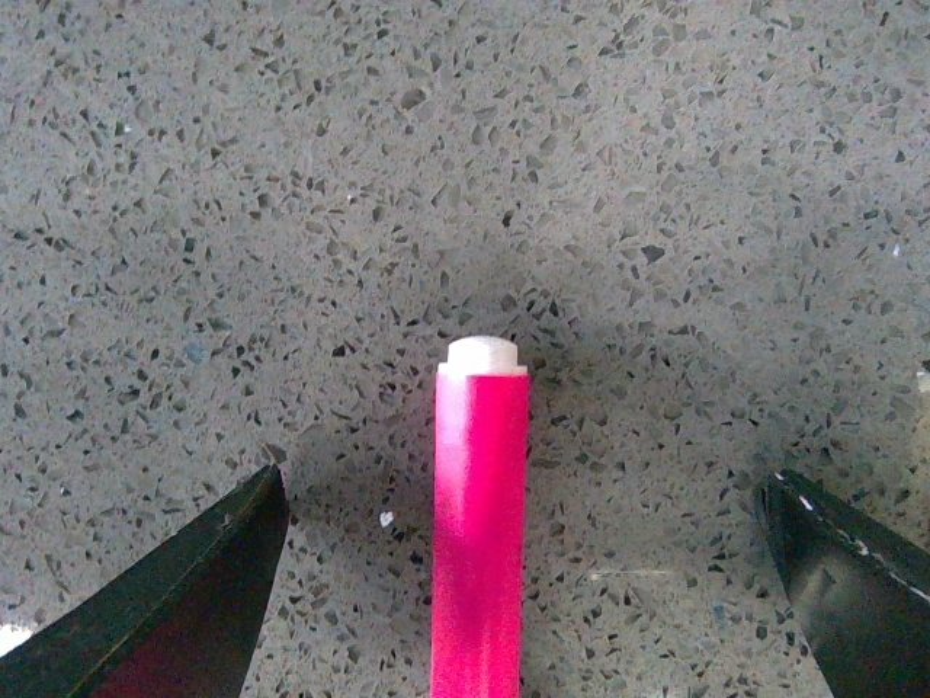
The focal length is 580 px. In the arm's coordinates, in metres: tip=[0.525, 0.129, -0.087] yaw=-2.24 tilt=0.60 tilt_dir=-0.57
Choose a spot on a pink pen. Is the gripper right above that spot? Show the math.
Pink pen: pixel (483, 388)
Going straight down, the gripper lands at: (511, 485)
Error right in the picture ≈ -0.005 m
Error up in the picture ≈ 0.016 m
Picture right, in the arm's axes = (cos(yaw), sin(yaw)) = (cos(-2.24), sin(-2.24)) = (-0.620, -0.784)
Picture up, in the arm's axes = (-sin(yaw), cos(yaw)) = (0.784, -0.620)
Move = error right * picture right + error up * picture up = -0.005 * (-0.620, -0.784) + 0.016 * (0.784, -0.620) = (0.016, -0.006) m
Target = tip + move = (0.525, 0.129) + (0.016, -0.006) = (0.541, 0.123) m
Length of the move = sqrt(0.016^2 + (-0.006)^2) = 0.017 m
Lined up (within 0.02 m)? 0.017 < 0.02, so yes
